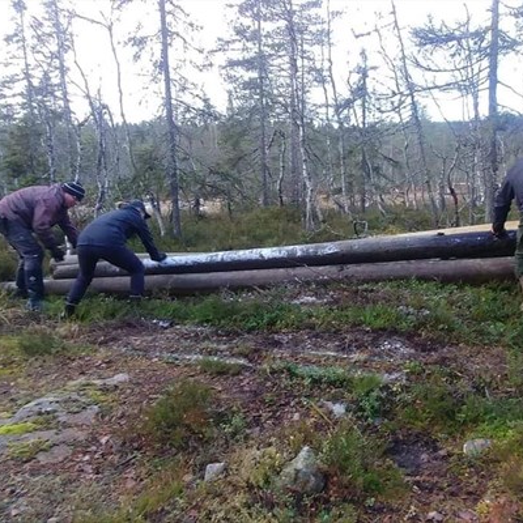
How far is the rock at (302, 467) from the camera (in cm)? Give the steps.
Endpoints: (305, 446), (305, 493)
Actual span ≈ 28.1 cm
Apparent span = 493 − 446 = 47 px
Focal length ≈ 520 px
Depth = focal length × actual span ÷ apparent span = 520 × 28.1 ÷ 47 = 310.9 cm
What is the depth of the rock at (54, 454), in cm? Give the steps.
Endpoints: (37, 460), (72, 448)
Actual span ≈ 26.5 cm
Apparent span = √((72 − 37)² + (460 − 448)²) = 37 px
Depth = focal length × actual span ÷ apparent span = 520 × 26.5 ÷ 37 = 372.4 cm
